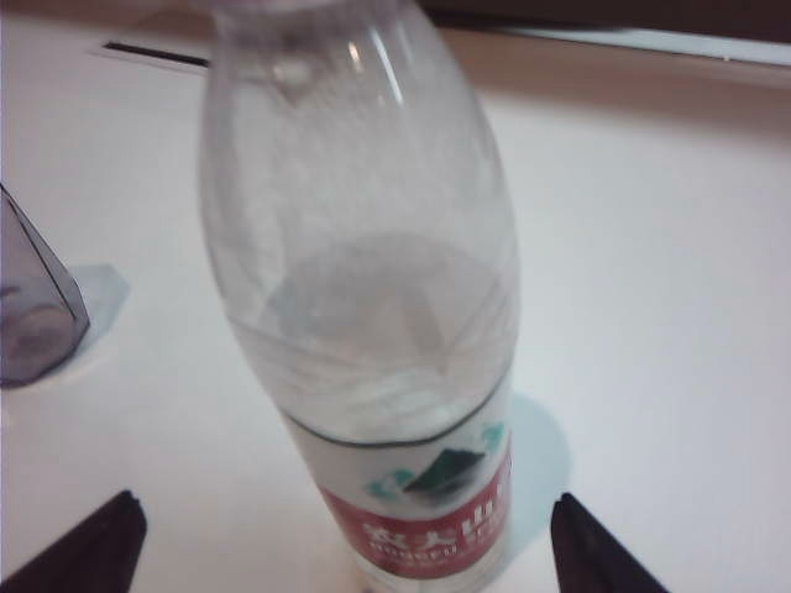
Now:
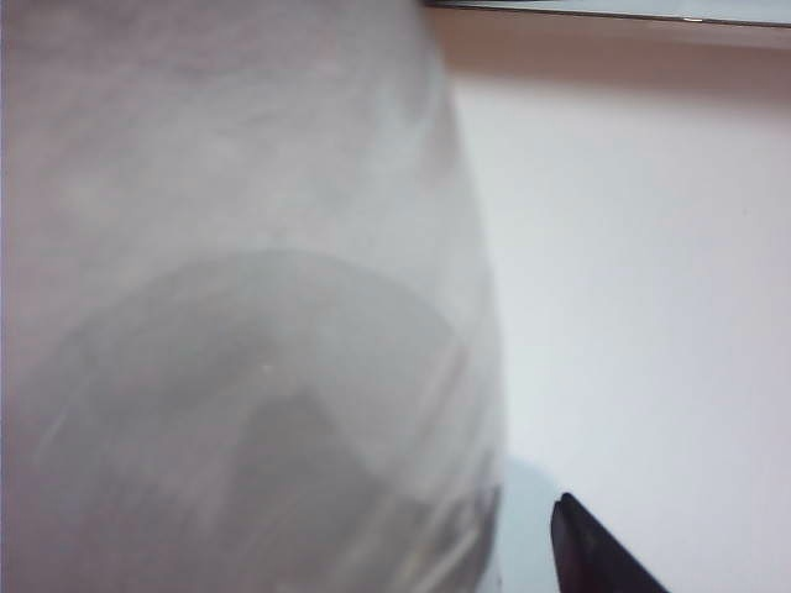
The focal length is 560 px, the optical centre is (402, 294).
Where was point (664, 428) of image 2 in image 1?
[668, 383]
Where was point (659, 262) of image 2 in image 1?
[675, 261]
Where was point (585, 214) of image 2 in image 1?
[618, 219]
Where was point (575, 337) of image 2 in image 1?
[604, 315]
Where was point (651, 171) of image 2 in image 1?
[676, 187]
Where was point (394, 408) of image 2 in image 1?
[461, 359]
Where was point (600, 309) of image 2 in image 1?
[625, 295]
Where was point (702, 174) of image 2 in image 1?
[718, 192]
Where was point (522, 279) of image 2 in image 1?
[564, 269]
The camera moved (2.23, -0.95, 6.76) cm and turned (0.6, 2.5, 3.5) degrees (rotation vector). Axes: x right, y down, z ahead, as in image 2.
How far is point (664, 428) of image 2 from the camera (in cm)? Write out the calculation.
Same point in image 1: (668, 383)
Lens distortion: small
Without the rotation = (668, 383) rotated by (-0.6, -2.5, -3.5) degrees = (644, 372)
Shift in y = 372 - 428 = -56 px
Pixels from centre = 372 - 294 = 78 px
Depth = (focal length · move down - pixels from centre · move ahead) / shift = (560 · (-0.95) - 78 · 6.76) / (-56) = (-532 - 527.28) / (-56) = -1059.28 / (-56) = 18.9 cm
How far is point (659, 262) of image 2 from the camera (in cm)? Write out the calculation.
Same point in image 1: (675, 261)
Lens distortion: small
Without the rotation = (675, 261) rotated by (-0.6, -2.5, -3.5) degrees = (643, 252)
Shift in x = 643 - 659 = -16 px
Pixels from centre = 643 - 402 = 241 px
Depth = (focal length · move right - pixels from centre · move ahead) / shift = (560 · 2.23 - 241 · 6.76) / (-16) = (1248.8 - 1629.16) / (-16) = -380.36 / (-16) = 23.8 cm
